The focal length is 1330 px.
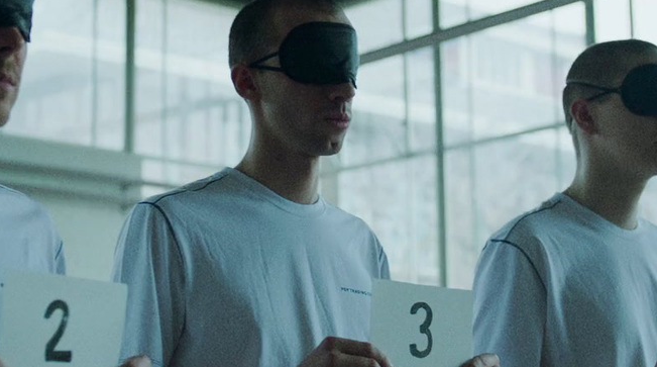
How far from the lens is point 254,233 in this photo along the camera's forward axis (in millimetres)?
2345

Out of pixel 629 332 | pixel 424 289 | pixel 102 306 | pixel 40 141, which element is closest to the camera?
pixel 102 306

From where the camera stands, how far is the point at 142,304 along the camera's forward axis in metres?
2.22

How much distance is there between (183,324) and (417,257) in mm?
8087

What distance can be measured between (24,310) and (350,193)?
9352mm

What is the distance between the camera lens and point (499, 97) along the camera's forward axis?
9.81 m

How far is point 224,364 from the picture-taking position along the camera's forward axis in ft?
7.38

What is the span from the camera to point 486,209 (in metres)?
9.82

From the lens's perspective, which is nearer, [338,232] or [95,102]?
[338,232]

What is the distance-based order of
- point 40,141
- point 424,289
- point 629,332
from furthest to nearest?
point 40,141 > point 629,332 > point 424,289

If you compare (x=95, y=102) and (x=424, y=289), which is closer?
(x=424, y=289)

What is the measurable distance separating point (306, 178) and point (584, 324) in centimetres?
70

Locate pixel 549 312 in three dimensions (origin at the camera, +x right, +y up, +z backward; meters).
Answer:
(0.45, -0.26, -2.74)

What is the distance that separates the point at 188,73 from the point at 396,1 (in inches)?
71.6

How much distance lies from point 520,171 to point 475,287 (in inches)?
271

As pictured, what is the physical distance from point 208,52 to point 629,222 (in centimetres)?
838

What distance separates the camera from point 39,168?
9.48 meters

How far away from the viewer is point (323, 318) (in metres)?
2.36

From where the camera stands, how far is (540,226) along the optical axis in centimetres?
284

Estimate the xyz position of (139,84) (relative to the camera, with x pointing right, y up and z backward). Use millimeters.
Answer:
(-1523, 797, -10694)

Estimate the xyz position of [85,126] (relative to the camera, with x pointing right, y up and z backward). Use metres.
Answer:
(-1.90, 0.44, -10.32)

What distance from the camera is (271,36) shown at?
2.47m

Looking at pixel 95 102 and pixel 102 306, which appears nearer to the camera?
pixel 102 306
